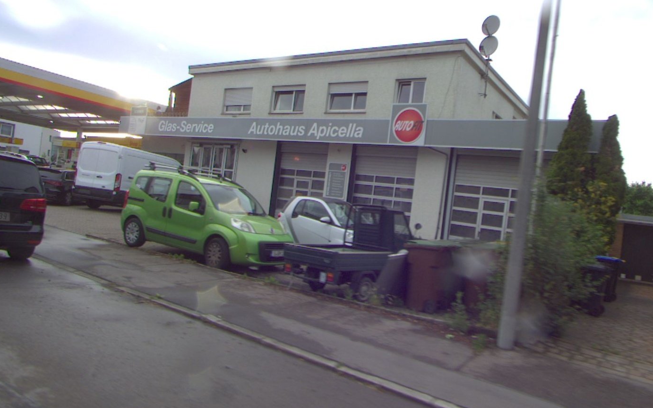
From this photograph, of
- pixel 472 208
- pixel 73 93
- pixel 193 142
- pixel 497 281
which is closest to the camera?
pixel 497 281

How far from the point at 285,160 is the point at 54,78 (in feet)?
47.5

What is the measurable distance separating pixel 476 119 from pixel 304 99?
9.81 m

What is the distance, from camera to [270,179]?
21720mm

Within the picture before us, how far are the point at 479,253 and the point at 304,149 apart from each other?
14475 millimetres

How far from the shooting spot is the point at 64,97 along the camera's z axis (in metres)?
27.2

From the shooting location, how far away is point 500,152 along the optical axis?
15462 mm

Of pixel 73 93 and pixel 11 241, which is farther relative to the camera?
pixel 73 93

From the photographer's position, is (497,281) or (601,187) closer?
(497,281)

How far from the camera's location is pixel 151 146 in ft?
95.1

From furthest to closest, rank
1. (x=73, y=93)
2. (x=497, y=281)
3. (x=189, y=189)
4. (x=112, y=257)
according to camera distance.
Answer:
(x=73, y=93), (x=189, y=189), (x=112, y=257), (x=497, y=281)

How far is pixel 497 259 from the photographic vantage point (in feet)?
23.4

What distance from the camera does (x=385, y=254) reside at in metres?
8.27

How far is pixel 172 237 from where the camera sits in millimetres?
9715

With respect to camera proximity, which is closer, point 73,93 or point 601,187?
point 601,187

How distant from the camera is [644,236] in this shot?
17.2 metres

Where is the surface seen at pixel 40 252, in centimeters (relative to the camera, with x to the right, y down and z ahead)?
(-448, 74, 782)

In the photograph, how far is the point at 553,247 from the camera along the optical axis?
688cm

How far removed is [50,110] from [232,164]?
19219 millimetres

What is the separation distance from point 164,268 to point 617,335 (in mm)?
7531

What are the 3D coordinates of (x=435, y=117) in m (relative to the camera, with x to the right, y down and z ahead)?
(4.03, -3.06, 16.83)

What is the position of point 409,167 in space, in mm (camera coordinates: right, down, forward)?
(3203, -1365, 17729)

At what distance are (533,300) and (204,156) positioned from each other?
21.0 meters
